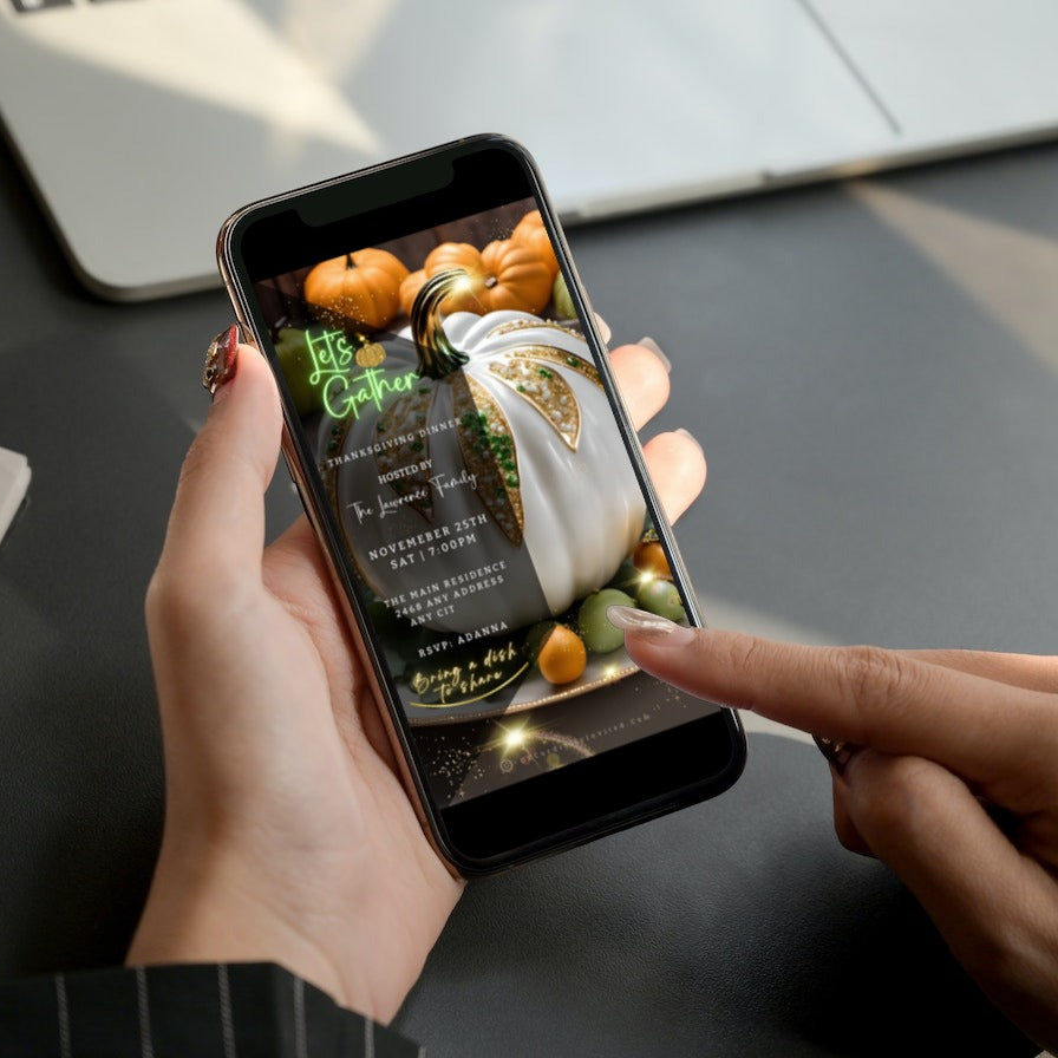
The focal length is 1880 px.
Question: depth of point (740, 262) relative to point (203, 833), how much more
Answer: 4.8 inches

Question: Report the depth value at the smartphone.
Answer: 15.0 inches

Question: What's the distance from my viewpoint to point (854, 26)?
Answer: 19.8 inches

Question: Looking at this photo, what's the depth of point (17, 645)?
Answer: 15.7 inches

